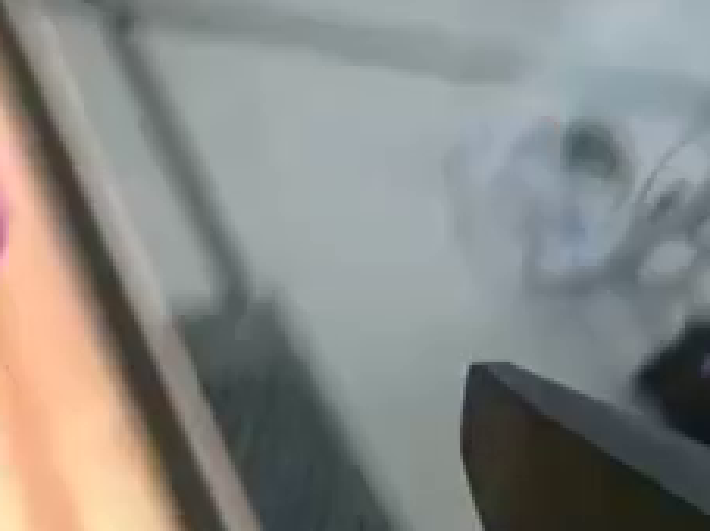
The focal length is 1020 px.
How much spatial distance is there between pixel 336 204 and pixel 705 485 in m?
2.235

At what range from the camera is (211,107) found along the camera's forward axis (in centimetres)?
223.0

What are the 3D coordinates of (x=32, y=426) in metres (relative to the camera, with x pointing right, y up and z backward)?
(-0.161, -0.081, -0.487)

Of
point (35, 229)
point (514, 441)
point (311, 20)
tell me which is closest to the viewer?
point (514, 441)

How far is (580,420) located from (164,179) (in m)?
1.947

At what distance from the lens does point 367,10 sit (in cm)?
296.9

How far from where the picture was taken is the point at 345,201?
2.346 meters

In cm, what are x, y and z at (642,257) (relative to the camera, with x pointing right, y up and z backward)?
(74.5, 2.5, -298.0)

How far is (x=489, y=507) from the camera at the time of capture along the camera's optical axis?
10.6 cm

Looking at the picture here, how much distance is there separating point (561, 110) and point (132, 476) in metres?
2.979

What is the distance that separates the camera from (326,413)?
3.202ft

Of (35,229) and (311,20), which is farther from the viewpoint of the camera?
(311,20)

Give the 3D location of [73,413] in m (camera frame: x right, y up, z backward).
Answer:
(-0.146, -0.078, -0.509)

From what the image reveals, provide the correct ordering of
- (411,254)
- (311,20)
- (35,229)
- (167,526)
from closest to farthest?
(167,526), (35,229), (411,254), (311,20)

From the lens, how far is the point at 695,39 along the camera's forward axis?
456.3cm

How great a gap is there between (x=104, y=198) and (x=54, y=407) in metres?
0.150

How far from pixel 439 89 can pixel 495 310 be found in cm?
77.1

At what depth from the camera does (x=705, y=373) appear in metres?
2.534

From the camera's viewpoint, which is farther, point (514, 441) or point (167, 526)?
point (167, 526)

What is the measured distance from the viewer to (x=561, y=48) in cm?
365.9

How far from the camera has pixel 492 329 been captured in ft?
7.887

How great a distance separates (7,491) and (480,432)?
1.315 feet
